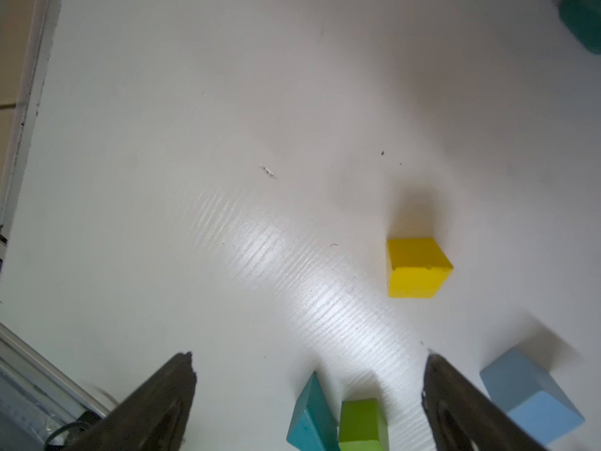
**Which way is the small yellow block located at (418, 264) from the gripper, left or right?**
The answer is right.

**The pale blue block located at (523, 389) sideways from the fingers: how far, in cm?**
From here, 12.2 centimeters right.

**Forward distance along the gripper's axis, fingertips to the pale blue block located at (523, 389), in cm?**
Something like 2.6 centimeters.

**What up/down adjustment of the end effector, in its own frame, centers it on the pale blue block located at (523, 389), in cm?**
Go 5.5 centimeters down.

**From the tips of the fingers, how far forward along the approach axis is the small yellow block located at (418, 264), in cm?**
Still 4.9 centimeters.

